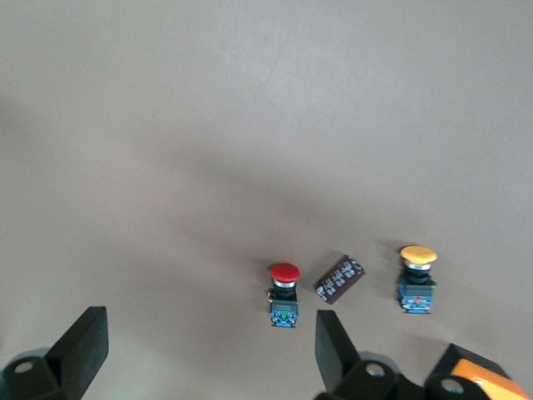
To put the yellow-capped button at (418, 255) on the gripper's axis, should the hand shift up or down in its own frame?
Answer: Down.
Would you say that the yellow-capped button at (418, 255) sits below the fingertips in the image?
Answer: No.
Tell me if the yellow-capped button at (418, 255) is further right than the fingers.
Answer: Yes.
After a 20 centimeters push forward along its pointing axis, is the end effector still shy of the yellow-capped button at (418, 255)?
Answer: Yes.
